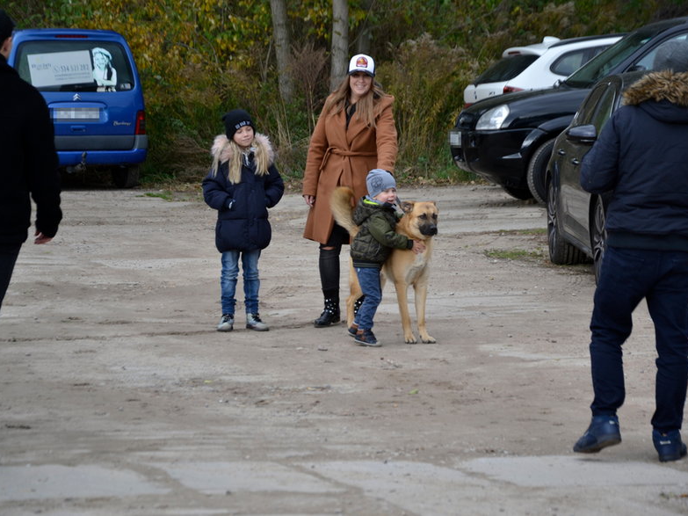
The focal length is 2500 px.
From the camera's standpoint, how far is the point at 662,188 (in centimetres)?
1010

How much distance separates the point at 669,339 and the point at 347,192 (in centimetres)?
584

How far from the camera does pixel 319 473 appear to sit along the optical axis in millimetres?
9618

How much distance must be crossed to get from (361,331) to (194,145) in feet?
87.3

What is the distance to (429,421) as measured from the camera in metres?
11.4

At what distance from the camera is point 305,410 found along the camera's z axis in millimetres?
11837

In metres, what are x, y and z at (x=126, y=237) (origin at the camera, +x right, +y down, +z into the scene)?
(-2.32, -0.22, 26.84)

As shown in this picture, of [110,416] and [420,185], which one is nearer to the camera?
[110,416]

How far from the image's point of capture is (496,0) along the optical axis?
51.5m

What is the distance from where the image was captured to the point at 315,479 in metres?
9.44

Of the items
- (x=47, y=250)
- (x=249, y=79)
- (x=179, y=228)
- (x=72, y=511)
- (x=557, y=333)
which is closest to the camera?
(x=72, y=511)

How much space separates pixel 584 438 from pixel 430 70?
31.1 meters

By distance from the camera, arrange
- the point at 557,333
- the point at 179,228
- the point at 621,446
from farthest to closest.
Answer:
1. the point at 179,228
2. the point at 557,333
3. the point at 621,446

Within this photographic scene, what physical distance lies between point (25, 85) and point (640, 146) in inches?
110

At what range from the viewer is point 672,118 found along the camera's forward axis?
33.1ft

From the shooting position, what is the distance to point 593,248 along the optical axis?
18975 millimetres

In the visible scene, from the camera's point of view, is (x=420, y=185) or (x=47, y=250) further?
(x=420, y=185)

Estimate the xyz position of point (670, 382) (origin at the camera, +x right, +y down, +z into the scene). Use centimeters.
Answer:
(133, 51, 1022)

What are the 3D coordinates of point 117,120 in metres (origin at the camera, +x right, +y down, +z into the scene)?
(-3.28, -1.99, 36.30)

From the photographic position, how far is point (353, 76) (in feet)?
53.3

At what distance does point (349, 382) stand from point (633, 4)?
4335 centimetres

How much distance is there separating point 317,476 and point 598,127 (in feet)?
34.1

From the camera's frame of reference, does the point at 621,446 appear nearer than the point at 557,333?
Yes
